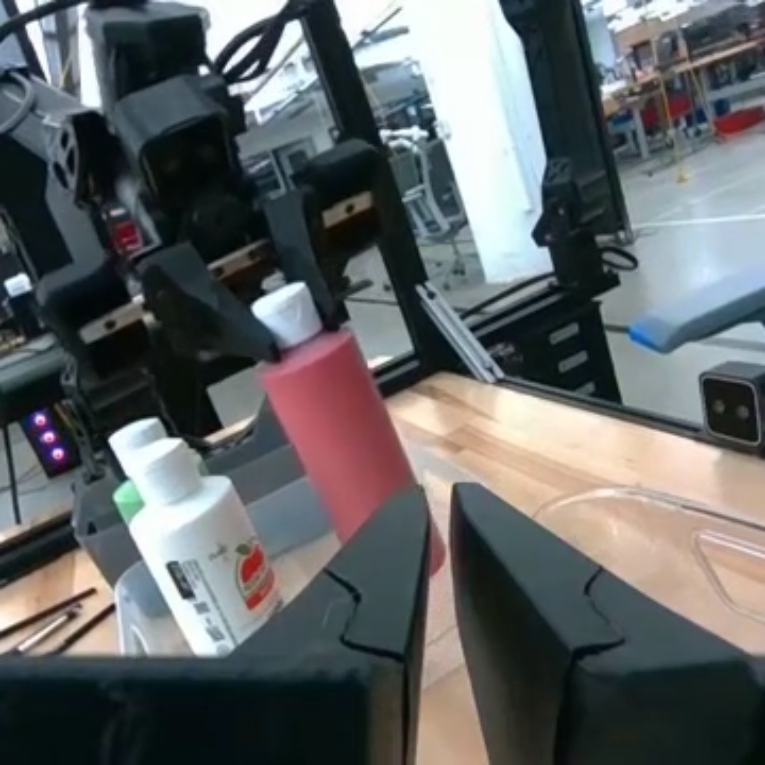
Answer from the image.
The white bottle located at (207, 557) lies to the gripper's left.
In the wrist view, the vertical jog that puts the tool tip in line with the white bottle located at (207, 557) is 0.132 m down.
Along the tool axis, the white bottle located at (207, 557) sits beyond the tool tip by 0.183 m.
